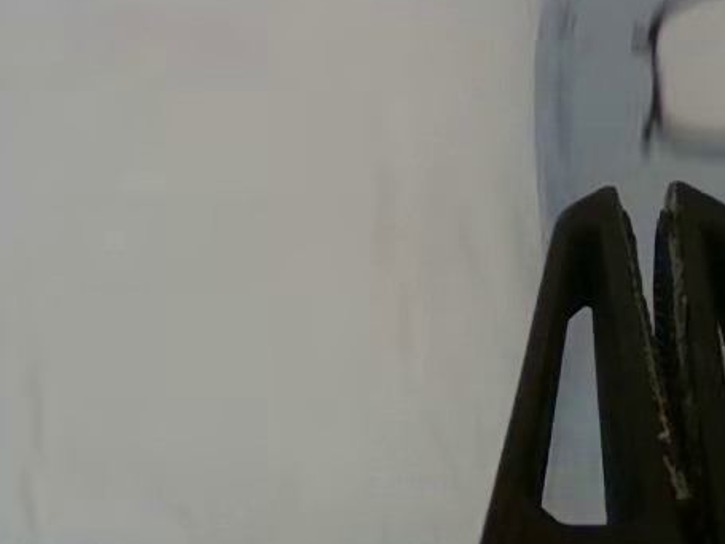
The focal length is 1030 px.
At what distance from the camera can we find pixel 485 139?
504mm

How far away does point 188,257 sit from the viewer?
0.537m

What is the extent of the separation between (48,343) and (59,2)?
207mm

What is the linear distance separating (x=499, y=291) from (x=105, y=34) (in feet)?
0.919

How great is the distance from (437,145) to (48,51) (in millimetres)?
240

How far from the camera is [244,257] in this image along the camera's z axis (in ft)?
1.730

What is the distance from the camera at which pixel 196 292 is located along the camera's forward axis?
0.529 metres

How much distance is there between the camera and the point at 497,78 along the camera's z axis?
51.5cm

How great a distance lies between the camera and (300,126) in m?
0.544

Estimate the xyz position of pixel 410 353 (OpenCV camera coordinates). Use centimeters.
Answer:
(2.3, 3.8, 48.2)

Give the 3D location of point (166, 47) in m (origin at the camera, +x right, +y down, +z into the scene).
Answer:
(-0.103, -0.123, 0.592)

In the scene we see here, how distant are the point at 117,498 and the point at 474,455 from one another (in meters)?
0.171

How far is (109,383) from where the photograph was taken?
528 mm

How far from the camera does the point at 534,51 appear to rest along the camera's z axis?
1.684ft

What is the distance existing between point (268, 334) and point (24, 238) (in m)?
0.148

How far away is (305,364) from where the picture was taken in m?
0.499

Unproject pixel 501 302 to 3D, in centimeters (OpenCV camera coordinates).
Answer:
(6.4, 1.4, 47.2)

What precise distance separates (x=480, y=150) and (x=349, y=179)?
0.067 m
